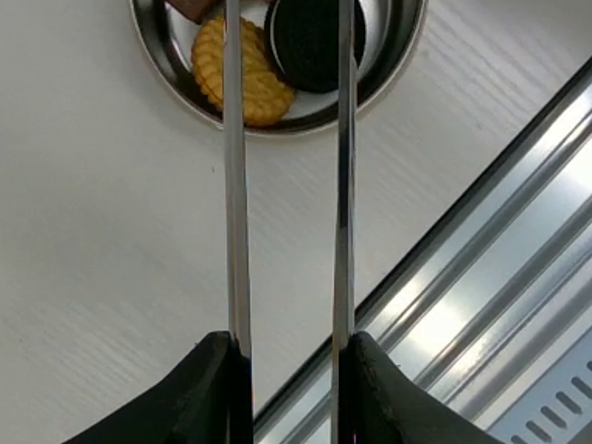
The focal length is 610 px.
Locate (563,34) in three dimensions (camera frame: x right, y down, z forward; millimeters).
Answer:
(122, -85, 286)

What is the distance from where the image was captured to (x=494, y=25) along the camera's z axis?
28.4 cm

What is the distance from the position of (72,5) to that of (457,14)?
174 mm

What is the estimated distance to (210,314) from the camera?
1.000 ft

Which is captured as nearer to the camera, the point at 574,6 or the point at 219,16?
the point at 219,16

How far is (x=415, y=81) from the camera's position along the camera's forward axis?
0.288m

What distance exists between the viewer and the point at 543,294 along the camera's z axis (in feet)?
1.004

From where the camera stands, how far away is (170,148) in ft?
0.952

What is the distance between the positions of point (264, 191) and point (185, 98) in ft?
0.240

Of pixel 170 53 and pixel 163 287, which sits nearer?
pixel 170 53

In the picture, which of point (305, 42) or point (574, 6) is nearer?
point (305, 42)

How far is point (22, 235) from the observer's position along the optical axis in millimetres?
296

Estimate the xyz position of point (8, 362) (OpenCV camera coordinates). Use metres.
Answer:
(-0.150, 0.073, 0.307)

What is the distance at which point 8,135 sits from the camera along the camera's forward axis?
28.7cm

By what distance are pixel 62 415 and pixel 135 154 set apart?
14.5cm

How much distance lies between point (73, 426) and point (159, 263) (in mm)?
103

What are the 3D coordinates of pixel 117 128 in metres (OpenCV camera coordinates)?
(-0.084, -0.044, 0.288)

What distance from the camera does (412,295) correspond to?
1.003ft

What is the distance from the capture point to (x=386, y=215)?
298 mm

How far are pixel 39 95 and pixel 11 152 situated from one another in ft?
0.101

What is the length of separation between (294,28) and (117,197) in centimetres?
11.8
